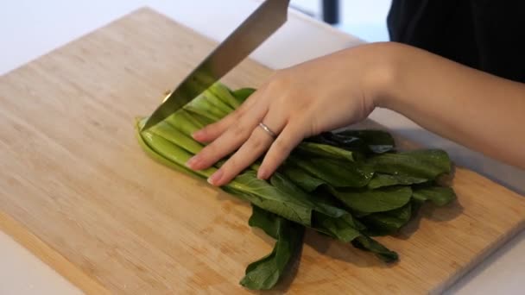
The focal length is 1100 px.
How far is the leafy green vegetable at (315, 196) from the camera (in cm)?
92.2
